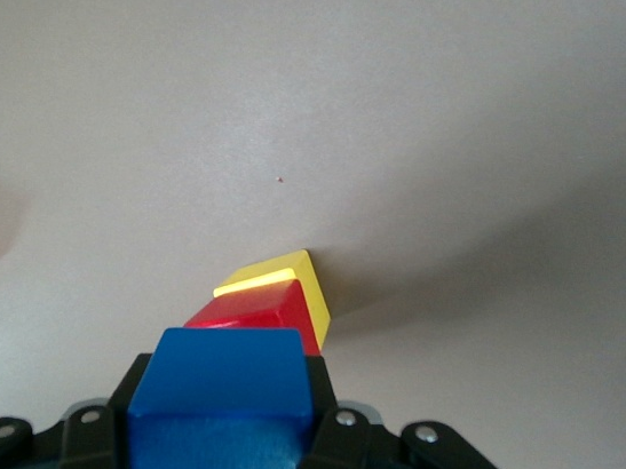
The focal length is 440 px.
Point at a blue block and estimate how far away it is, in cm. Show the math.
Position in the image: (220, 414)
Endpoints: (128, 410), (311, 410)
Span in the image = 311 - 128 = 183 px
Actual span: about 4.8 cm
Depth = focal length * actual span / span in the image = 440 * 4.8 / 183 = 11.5 cm
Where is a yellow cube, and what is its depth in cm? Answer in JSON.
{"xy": [294, 265], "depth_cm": 25.0}
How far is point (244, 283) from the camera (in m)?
0.253
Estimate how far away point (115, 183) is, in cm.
31.3
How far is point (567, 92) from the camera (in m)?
0.236
